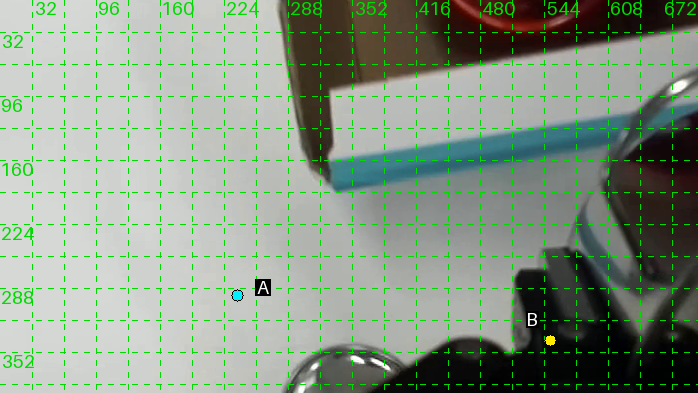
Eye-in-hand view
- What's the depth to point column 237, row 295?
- Depth: 45.2 centimeters.
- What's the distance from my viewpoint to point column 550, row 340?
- Its depth is about 12.2 centimeters.
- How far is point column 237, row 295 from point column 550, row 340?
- Looks like 34.7 centimeters.
